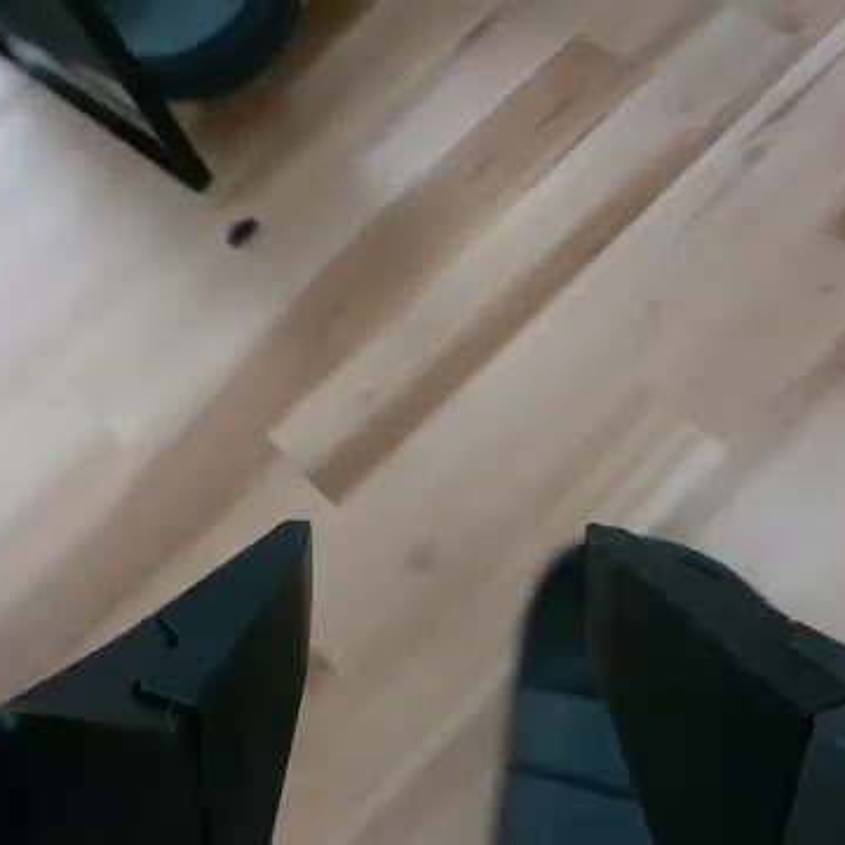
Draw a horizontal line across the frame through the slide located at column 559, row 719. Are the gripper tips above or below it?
above
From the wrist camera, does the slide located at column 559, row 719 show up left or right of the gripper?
right
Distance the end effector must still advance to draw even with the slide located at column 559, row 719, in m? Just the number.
0.100
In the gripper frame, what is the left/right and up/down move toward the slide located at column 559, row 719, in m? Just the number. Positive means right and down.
[0.044, 0.115]
